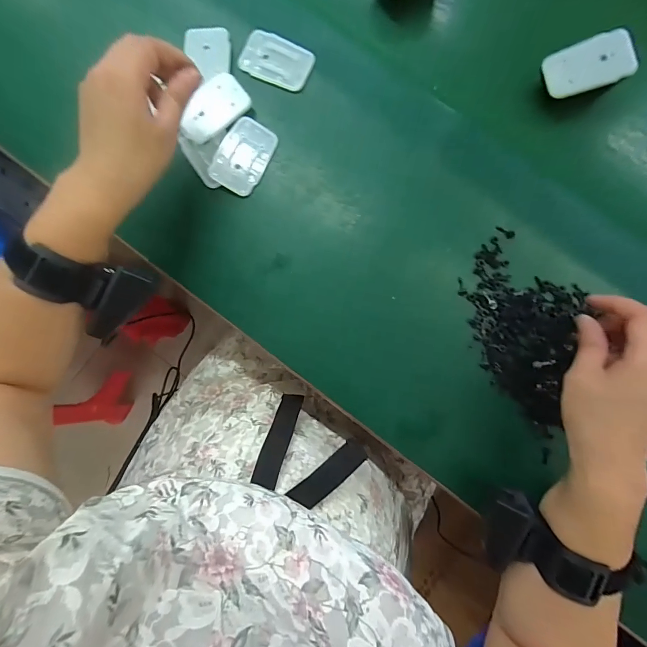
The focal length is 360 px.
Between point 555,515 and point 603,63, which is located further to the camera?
point 603,63

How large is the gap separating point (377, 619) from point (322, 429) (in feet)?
0.635

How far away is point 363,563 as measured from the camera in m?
0.244

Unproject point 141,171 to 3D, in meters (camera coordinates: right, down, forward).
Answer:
(-0.132, -0.110, 0.260)

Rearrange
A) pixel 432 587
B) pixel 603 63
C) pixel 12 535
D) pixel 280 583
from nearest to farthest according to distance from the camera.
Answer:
pixel 12 535 → pixel 280 583 → pixel 603 63 → pixel 432 587

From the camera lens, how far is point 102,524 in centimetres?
17.8

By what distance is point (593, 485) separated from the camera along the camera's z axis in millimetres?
253

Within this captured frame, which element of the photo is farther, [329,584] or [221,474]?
[221,474]

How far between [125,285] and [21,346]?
82 millimetres

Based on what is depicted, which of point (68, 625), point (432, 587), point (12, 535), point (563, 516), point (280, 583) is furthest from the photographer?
point (432, 587)

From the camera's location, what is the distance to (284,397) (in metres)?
0.388

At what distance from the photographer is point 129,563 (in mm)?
167

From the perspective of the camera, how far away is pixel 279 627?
0.601ft

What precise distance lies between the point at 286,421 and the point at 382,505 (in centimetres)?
13.4

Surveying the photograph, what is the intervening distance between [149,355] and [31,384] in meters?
0.660

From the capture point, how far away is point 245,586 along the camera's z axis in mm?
197

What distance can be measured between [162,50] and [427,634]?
42.7cm

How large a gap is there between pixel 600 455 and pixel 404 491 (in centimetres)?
25.8

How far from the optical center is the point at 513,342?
330 mm

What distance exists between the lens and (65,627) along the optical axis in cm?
13.6

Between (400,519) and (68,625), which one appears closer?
(68,625)

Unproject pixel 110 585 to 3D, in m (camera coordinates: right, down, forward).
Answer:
(-0.091, 0.112, 0.156)

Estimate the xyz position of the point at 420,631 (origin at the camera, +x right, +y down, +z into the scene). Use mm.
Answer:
(58, 186, 219)
